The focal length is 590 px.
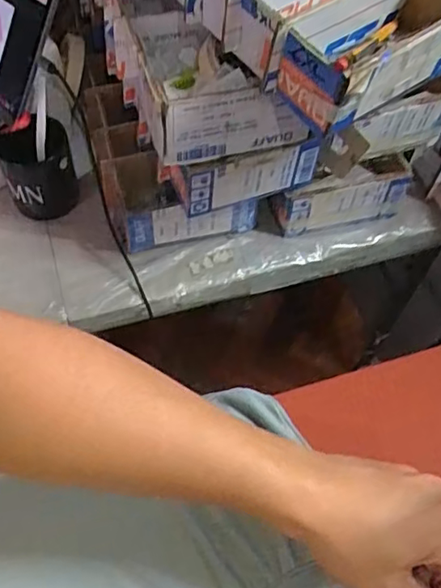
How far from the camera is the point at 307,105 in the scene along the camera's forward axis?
0.475 metres

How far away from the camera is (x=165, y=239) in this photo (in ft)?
2.259

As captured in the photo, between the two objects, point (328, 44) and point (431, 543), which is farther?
point (328, 44)

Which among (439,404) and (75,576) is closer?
(75,576)

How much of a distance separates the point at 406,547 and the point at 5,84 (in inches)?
24.56

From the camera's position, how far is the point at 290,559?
401 mm

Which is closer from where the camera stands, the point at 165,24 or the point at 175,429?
the point at 175,429

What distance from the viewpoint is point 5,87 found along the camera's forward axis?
2.209 feet

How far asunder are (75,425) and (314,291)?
1243mm

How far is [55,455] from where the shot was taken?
12.19 inches

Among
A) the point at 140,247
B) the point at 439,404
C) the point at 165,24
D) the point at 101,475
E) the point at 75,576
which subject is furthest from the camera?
the point at 140,247

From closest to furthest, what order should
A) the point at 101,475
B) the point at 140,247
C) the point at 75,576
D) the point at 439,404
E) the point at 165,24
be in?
the point at 101,475 → the point at 75,576 → the point at 439,404 → the point at 165,24 → the point at 140,247

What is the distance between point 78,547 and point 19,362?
17.5 centimetres

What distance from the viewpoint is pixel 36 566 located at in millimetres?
400

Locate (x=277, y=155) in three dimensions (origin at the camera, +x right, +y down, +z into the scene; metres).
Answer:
(0.059, -0.141, 0.596)

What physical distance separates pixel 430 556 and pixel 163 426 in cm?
17.0

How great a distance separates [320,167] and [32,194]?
12.86 inches

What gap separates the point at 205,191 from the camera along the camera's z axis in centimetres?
59.3

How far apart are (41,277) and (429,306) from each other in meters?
0.689

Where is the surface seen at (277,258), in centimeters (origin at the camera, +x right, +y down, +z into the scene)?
(6.8, -4.3, 70.2)

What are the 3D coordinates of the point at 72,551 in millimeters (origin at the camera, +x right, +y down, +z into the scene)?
(-102, 176, 403)

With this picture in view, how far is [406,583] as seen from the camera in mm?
347

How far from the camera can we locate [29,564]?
400 mm
